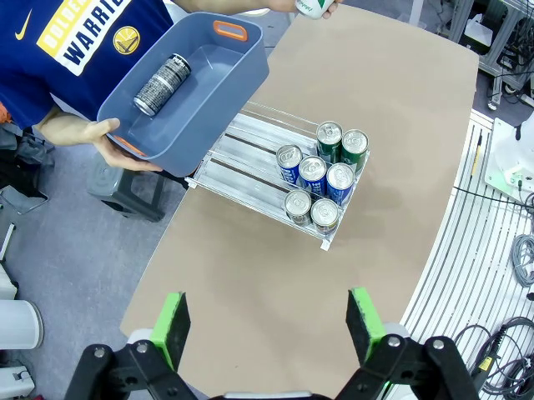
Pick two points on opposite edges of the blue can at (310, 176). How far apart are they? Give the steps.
Actual size ≈ 4.6 cm
Edges: (300, 176), (325, 176)
Size in the image = 325 - 300 = 25 px
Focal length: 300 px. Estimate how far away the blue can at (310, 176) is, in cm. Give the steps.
Distance = focal length × actual size / size in the image = 300 × 4.6 / 25 = 55.2 cm
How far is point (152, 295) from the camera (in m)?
0.697
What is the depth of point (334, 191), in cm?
54.7
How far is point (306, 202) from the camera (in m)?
0.553
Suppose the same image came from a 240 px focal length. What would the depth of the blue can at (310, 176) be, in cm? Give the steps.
Distance = focal length × actual size / size in the image = 240 × 4.6 / 25 = 44.2 cm
